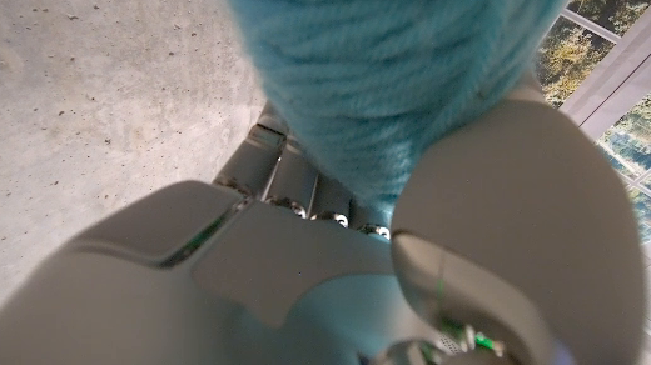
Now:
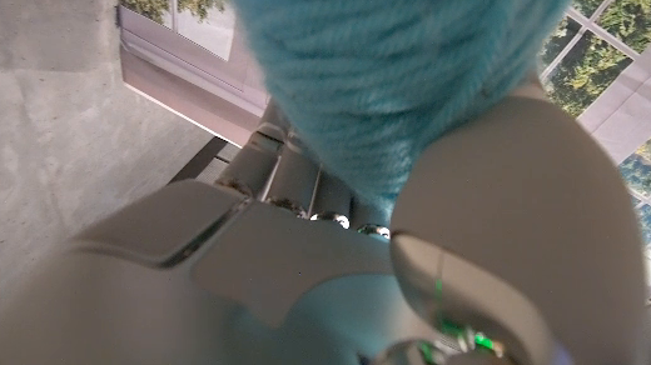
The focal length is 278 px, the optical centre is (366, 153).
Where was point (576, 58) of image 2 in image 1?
out of view
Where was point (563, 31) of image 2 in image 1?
out of view
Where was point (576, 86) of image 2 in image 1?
out of view
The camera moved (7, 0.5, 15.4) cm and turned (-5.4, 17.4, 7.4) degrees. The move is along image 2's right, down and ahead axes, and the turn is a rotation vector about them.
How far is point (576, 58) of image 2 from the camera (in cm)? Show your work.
Match in image 1: out of view, so can't triangulate
Depth ≈ 52.5 cm
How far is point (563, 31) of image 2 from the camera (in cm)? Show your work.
Match in image 1: out of view, so can't triangulate
Depth ≈ 50.5 cm
